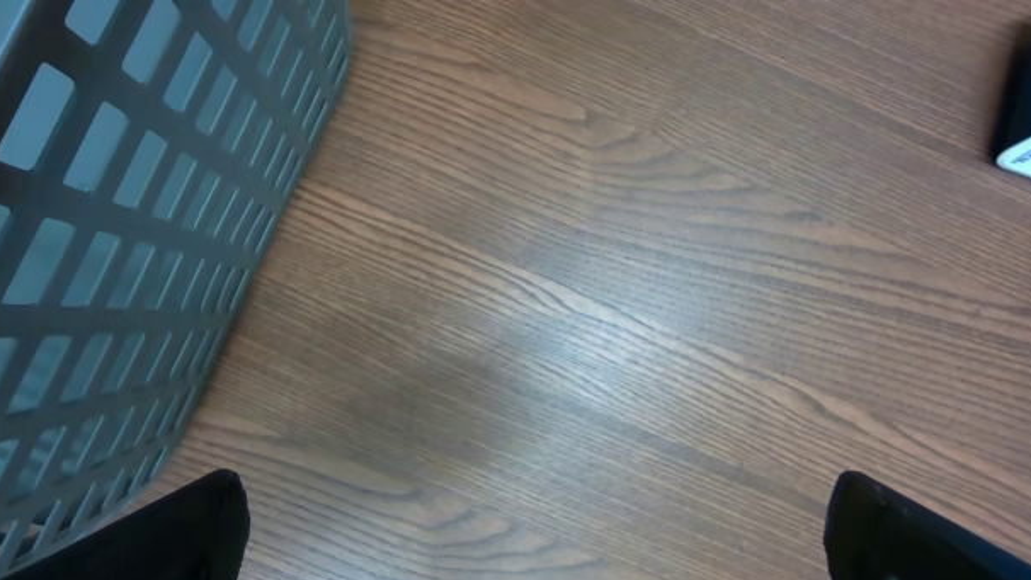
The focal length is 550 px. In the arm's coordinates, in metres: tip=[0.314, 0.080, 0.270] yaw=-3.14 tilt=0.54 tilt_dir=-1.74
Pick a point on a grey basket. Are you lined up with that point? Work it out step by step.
Grey basket: at (160, 99)
Where the gripper would land: (484, 389)
Offset right in the picture ≈ -0.112 m
Offset up in the picture ≈ 0.106 m
Picture right, in the arm's axes = (cos(yaw), sin(yaw)) = (cos(-3.14), sin(-3.14)) = (-1.000, -0.002)
Picture up, in the arm's axes = (-sin(yaw), cos(yaw)) = (0.002, -1.000)
Move = offset right * picture right + offset up * picture up = -0.112 * (-1.000, -0.002) + 0.106 * (0.002, -1.000) = (0.112, -0.106) m
Goal = tip + move = (0.314, 0.080) + (0.112, -0.106) = (0.426, -0.026) m
Length of the move = sqrt(0.112^2 + (-0.106)^2) = 0.154 m
Lined up (within 0.02 m)? 0.154 >= 0.02, so no
